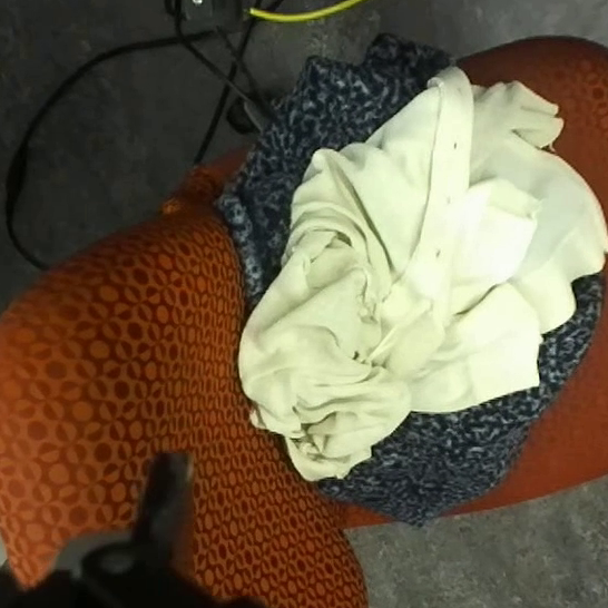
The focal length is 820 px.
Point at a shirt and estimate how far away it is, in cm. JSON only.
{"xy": [414, 284], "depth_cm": 69.4}
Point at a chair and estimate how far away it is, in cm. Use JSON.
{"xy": [92, 383], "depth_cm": 51.3}
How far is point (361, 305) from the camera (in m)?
0.68
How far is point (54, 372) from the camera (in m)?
0.51
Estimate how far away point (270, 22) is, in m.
1.27
